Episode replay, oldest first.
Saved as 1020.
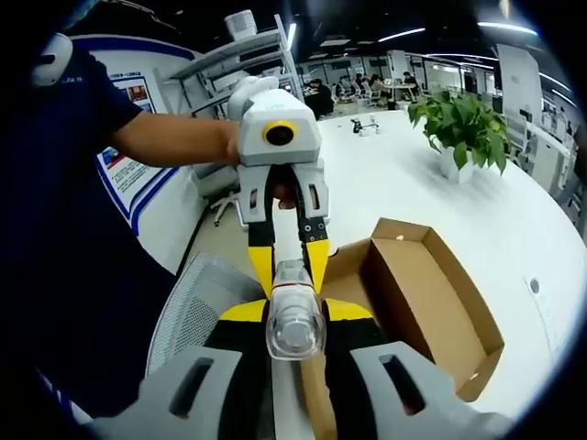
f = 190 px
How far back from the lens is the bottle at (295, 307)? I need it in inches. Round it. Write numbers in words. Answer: four inches
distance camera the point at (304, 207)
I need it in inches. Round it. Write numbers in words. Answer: seven inches
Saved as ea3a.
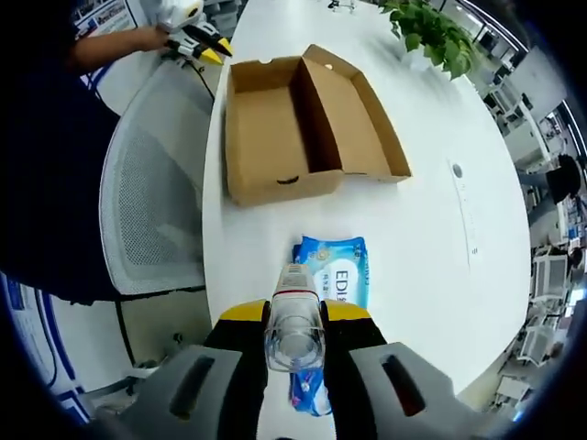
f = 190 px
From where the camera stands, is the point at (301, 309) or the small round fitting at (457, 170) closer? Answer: the point at (301, 309)
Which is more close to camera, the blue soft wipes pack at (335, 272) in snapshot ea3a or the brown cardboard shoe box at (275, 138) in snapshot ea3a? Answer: the blue soft wipes pack
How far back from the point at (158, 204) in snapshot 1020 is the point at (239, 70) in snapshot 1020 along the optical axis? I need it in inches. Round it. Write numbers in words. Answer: fifty-one inches
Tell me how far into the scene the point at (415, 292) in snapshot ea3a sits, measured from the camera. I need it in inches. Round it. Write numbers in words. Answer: twelve inches
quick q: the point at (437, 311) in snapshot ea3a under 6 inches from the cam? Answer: no
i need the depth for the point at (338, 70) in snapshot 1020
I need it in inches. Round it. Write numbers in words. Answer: one hundred eighty-seven inches
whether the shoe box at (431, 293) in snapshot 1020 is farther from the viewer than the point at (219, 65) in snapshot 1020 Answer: no
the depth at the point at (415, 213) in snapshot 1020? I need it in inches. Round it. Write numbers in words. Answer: seventeen inches
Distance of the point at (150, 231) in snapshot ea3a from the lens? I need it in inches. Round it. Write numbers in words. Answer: nine inches
